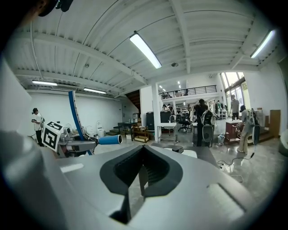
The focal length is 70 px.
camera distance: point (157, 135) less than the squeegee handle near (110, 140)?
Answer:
no
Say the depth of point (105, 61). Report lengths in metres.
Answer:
1.455
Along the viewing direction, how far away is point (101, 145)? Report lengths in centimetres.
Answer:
255.4
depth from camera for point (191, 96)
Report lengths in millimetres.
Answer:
6381
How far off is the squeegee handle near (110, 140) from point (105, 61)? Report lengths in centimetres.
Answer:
215.7
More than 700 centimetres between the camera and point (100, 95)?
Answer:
no
